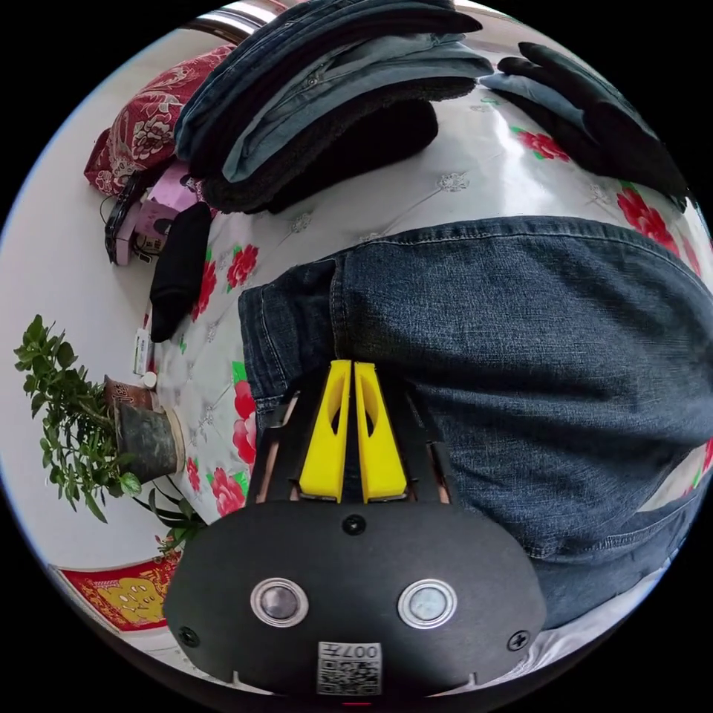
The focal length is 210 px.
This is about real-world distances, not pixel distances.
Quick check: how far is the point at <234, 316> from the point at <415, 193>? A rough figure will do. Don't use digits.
Thirty-one centimetres.
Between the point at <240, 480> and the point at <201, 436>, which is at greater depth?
The point at <201, 436>.
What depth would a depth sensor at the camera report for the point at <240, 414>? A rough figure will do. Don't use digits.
Twenty-seven centimetres.
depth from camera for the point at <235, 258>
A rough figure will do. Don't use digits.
Thirty-two centimetres.
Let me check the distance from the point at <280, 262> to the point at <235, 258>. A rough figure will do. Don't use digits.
Fourteen centimetres.
